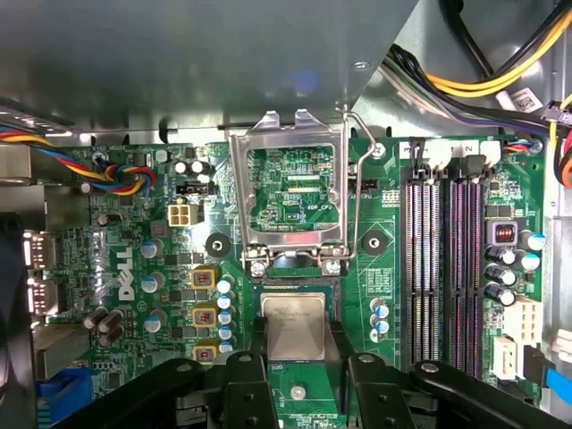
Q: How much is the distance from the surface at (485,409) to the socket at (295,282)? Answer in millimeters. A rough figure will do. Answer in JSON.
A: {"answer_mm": 95}
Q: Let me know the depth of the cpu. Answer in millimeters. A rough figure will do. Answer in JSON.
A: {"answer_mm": 167}
